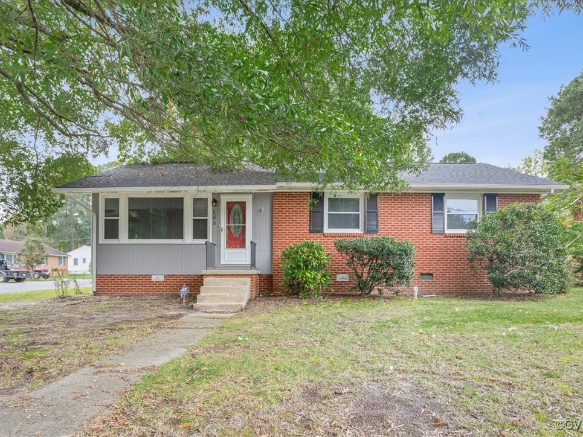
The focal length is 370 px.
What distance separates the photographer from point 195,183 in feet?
31.0

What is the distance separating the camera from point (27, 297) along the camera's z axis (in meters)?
12.0

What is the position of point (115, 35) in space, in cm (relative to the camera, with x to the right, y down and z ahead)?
(-181, -189, 380)

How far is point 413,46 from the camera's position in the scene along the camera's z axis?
5145mm

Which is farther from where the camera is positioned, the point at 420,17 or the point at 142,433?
the point at 420,17

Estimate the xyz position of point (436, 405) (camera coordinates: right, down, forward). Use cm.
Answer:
(108, 140, 275)

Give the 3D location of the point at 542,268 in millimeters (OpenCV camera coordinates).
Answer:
(5756, 1143, 8475)

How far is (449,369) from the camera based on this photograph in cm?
352

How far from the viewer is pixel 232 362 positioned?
392 cm

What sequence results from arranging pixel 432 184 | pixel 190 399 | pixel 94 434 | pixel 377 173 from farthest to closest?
1. pixel 432 184
2. pixel 377 173
3. pixel 190 399
4. pixel 94 434

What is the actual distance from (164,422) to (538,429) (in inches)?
99.0

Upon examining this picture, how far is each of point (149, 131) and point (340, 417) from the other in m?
4.72

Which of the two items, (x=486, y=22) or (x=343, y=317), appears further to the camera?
(x=343, y=317)

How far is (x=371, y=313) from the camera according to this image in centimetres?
687

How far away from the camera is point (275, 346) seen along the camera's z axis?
4.58 metres

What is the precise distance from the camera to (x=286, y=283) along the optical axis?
30.5ft

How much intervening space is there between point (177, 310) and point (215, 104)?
542 centimetres

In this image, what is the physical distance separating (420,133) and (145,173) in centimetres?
791

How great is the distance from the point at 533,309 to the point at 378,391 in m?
5.32

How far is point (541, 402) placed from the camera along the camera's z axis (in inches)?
109

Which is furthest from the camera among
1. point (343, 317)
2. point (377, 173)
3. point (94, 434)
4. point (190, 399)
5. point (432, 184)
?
point (432, 184)

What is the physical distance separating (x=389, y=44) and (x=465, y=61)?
1.06 meters

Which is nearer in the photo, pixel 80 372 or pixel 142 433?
pixel 142 433
